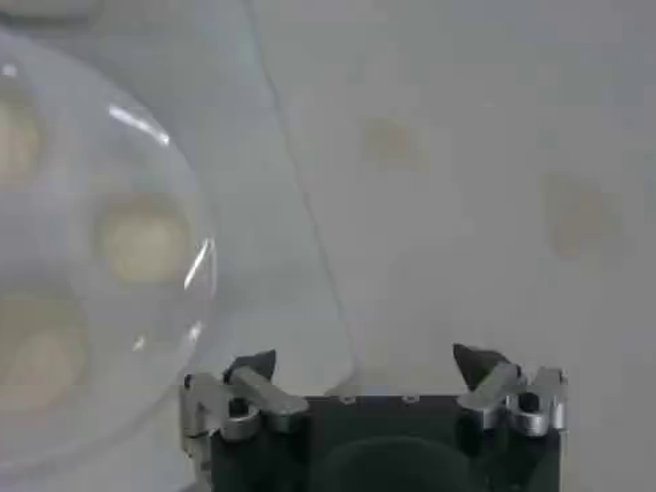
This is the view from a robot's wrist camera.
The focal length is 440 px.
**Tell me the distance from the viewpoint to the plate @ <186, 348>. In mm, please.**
405 millimeters

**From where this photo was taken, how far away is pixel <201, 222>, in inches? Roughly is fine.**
18 inches

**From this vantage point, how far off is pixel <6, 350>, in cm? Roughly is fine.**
31 centimeters

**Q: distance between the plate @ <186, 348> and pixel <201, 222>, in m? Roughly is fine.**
0.13 meters

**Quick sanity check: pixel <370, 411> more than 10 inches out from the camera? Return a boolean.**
false

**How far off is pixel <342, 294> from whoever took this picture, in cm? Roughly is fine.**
60 centimeters

